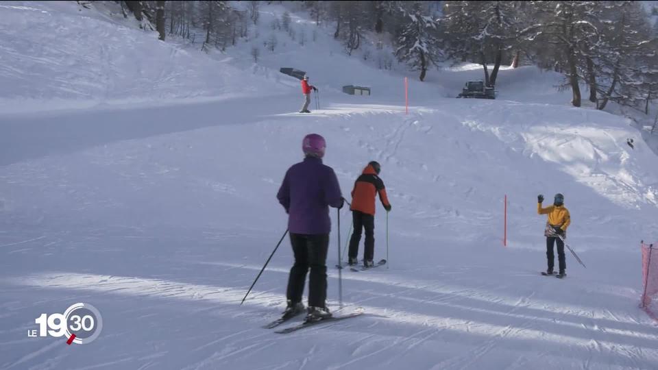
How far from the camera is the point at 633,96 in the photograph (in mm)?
31188

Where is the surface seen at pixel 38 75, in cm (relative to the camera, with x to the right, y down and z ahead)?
(-996, -375, 1855)

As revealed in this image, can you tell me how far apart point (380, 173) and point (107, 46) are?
1389 cm

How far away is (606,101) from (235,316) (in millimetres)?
31194

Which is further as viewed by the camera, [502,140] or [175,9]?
[175,9]

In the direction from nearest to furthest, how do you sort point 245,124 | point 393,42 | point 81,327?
point 81,327 < point 245,124 < point 393,42

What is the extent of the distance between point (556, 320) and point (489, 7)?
3879 centimetres

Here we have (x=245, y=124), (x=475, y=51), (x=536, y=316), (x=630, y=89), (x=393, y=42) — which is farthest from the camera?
(x=393, y=42)

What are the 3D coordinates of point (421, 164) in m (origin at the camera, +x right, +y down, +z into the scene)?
(2.84, -0.62, 16.55)

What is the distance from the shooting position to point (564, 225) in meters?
9.06

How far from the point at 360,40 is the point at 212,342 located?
50.3 meters

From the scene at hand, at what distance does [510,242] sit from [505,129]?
9271 mm

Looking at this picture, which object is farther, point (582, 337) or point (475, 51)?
point (475, 51)

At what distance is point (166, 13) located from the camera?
136ft

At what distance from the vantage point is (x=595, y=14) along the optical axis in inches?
1152

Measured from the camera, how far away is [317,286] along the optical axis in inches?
197

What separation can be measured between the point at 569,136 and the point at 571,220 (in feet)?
21.9

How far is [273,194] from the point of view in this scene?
1264 cm

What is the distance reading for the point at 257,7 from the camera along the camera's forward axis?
189ft

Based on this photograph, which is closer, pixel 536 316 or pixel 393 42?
pixel 536 316

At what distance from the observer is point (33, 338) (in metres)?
4.29

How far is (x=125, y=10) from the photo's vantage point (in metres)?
29.9

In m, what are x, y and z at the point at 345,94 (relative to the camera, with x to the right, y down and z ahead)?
(0.89, -4.77, 28.61)
